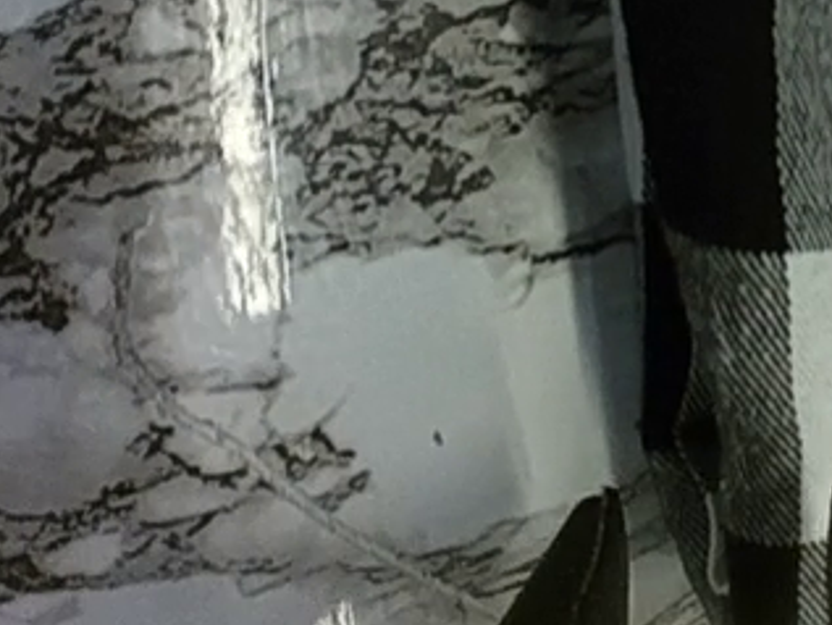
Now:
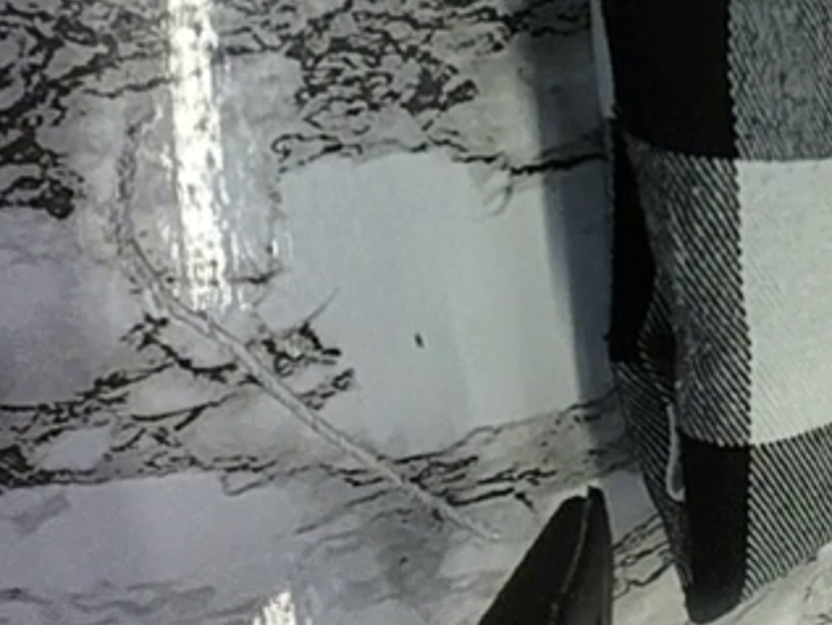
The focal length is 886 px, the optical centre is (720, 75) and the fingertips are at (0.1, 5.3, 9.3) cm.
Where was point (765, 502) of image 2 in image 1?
[815, 599]
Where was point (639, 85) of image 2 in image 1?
[677, 174]
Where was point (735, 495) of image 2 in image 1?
[784, 593]
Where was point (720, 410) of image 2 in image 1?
[768, 511]
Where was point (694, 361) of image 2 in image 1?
[740, 461]
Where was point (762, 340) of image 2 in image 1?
[813, 437]
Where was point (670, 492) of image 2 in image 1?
[712, 584]
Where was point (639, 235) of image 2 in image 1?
[677, 326]
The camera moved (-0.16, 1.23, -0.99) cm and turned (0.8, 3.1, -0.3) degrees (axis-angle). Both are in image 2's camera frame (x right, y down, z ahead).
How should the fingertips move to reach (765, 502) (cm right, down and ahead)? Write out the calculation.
In image 1: (815, 599)
Lens distortion: too large to triangulate
Estimated depth ≈ 11.1 cm
Right of the camera ≈ 0.6 cm
Down from the camera ≈ 5.8 cm
Offset = (right, down, depth) - fingertips = (0.6, 5.8, 11.1) - (0.1, 5.3, 9.3) = (0.5, 0.5, 1.8) cm
Between the fingers? maybe
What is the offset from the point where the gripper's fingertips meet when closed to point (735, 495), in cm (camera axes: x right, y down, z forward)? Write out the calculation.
In image 1: (784, 593)
Lens distortion: too large to triangulate
Estimated depth ≈ 11.0 cm
Right of the camera ≈ 0.2 cm
Down from the camera ≈ 5.6 cm
Offset = (right, down, depth) - fingertips = (0.2, 5.6, 11.0) - (0.1, 5.3, 9.3) = (0.1, 0.3, 1.7) cm
Between the fingers? maybe
